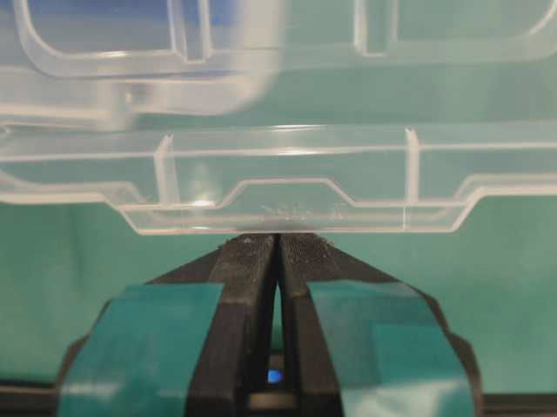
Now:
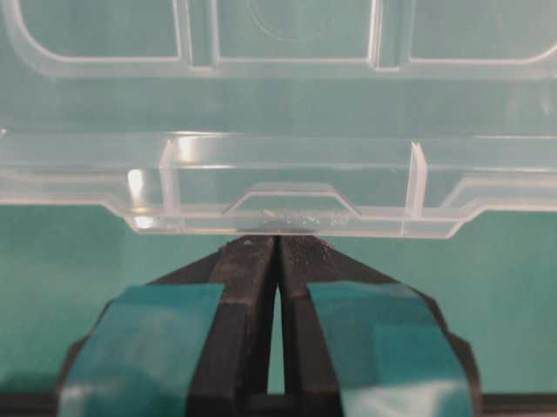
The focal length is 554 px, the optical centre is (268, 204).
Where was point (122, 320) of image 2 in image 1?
on the gripper
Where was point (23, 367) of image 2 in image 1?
hidden
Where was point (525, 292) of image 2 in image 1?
out of view
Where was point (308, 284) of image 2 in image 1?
on the gripper
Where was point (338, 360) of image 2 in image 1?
on the gripper
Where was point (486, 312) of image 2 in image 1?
out of view
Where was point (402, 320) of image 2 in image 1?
on the gripper
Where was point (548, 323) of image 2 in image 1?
out of view
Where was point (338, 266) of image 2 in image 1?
on the gripper
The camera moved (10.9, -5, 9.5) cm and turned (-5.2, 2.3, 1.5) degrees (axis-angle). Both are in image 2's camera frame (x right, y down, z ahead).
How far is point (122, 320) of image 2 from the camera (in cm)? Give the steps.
Match in image 1: it moves with the camera, so can't triangulate
Depth ~ 7.7 cm
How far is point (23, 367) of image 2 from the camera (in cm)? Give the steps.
Match in image 1: hidden, so can't triangulate
Depth ~ 33.5 cm
